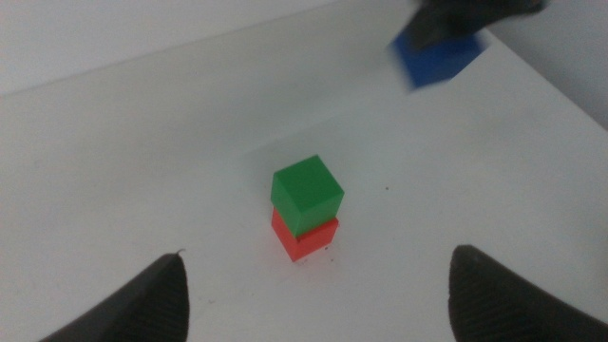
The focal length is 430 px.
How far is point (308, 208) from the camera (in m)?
0.38
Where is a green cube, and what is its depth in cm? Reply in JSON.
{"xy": [307, 195], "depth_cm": 39.0}
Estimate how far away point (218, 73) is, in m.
0.61
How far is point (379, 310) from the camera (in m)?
0.44
